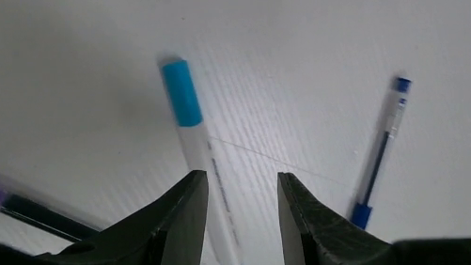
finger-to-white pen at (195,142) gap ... 4.7 cm
